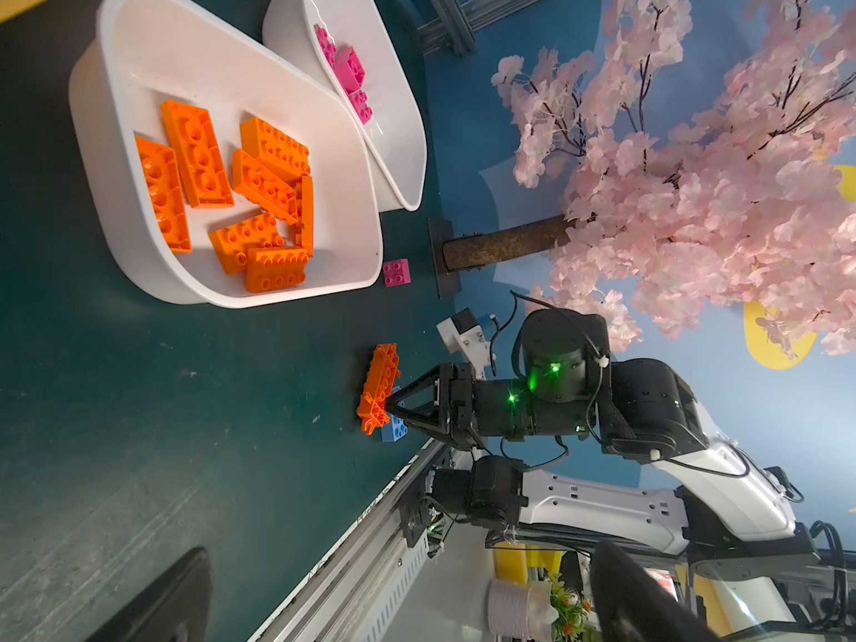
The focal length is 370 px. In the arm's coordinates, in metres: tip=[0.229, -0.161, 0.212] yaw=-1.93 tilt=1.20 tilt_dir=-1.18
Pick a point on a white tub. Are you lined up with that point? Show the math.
White tub: pixel (162, 53)
Spot straight below the gripper: (41, 502)
Offset right in the picture ≈ 0.008 m
Offset up in the picture ≈ 0.244 m
Picture right, in the arm's axes = (cos(yaw), sin(yaw)) = (cos(-1.93), sin(-1.93)) = (-0.352, -0.936)
Picture up, in the arm's axes = (-sin(yaw), cos(yaw)) = (0.936, -0.352)
Move = offset right × picture right + offset up × picture up = 0.008 × (-0.352, -0.936) + 0.244 × (0.936, -0.352) = (0.226, -0.093) m
Target = tip + move = (0.229, -0.161) + (0.226, -0.093) = (0.455, -0.254) m
Distance to move = √(0.226² + (-0.093)²) = 0.244 m
Lined up (within 0.02 m)? 0.244 ≥ 0.02, so no
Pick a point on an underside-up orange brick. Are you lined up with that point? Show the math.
Underside-up orange brick: pixel (384, 372)
Spot straight below the gripper: (41, 502)
Offset right in the picture ≈ 0.305 m
Offset up in the picture ≈ 0.098 m
Picture right, in the arm's axes = (cos(yaw), sin(yaw)) = (cos(-1.93), sin(-1.93)) = (-0.352, -0.936)
Picture up, in the arm's axes = (-sin(yaw), cos(yaw)) = (0.936, -0.352)
Move = offset right × picture right + offset up × picture up = 0.305 × (-0.352, -0.936) + 0.098 × (0.936, -0.352) = (-0.016, -0.320) m
Target = tip + move = (0.229, -0.161) + (-0.016, -0.320) = (0.213, -0.481) m
Distance to move = √((-0.016)² + (-0.320)²) = 0.320 m
Lined up (within 0.02 m)? 0.320 ≥ 0.02, so no
